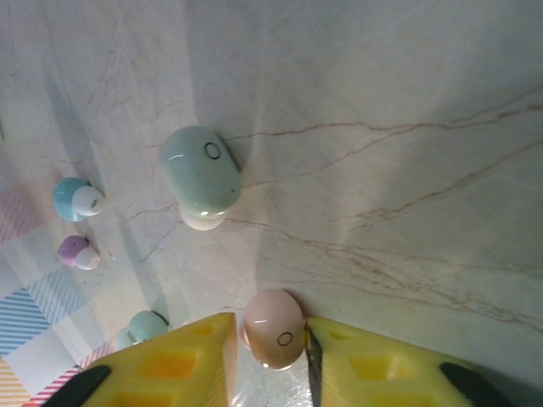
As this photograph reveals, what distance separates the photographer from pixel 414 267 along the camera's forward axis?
0.061 m

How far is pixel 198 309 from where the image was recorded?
0.435ft

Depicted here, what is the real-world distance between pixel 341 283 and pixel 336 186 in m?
0.024

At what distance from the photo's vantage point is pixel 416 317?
6.6 centimetres

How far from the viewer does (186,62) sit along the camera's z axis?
0.075 metres

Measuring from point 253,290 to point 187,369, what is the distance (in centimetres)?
3.3

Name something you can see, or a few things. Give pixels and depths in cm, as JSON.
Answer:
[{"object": "desk", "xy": [407, 102], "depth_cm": 4.9}]

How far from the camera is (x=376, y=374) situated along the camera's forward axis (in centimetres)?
7.0

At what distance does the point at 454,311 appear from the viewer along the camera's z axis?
60 mm

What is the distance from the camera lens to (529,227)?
4.6 cm

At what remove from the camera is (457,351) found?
0.063 m

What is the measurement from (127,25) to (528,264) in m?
0.096

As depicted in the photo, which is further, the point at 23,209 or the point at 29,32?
the point at 23,209

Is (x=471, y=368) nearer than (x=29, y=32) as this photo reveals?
Yes

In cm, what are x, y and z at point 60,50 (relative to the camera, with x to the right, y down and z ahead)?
(-6.8, -5.1, 10.9)

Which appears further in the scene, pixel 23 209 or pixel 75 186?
pixel 23 209

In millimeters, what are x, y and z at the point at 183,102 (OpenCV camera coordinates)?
(-21, -25, 81)

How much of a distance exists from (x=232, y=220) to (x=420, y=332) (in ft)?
0.169
